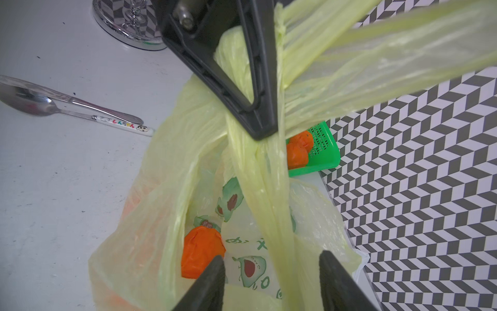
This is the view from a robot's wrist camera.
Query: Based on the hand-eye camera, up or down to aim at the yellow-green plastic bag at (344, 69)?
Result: Up
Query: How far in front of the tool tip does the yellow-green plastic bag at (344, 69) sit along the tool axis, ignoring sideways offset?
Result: 0.019 m
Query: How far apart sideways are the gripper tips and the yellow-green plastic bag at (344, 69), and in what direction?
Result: 0.034 m right
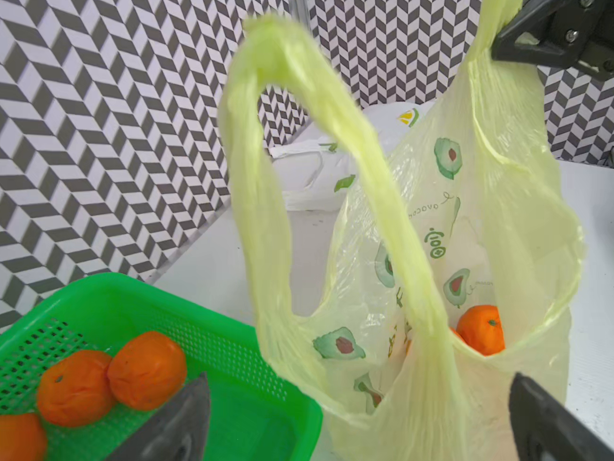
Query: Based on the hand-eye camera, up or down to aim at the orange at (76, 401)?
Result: Down
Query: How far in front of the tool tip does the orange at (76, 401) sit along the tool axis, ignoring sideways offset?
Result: 0.146 m
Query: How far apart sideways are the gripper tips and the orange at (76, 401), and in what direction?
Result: 0.278 m left
